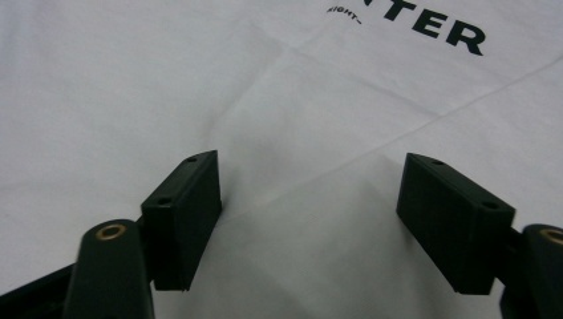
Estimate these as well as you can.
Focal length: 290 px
Relative to the camera, the spot at column 161, row 168 sits at a depth of 112 mm.
The 3D distance between the spot at column 161, row 168 and the spot at column 469, row 253 comes to 102 mm.
Of the spot at column 529, row 157 and the spot at column 538, row 21, the lower depth value goes to the spot at column 529, row 157.
The spot at column 178, row 305 is at a depth of 88 mm.
The spot at column 469, row 253 is at a depth of 64 mm.
The spot at column 179, row 100 has a depth from the camera of 129 mm.
The z-distance from the camera to the spot at column 310, row 149 is 118 mm.
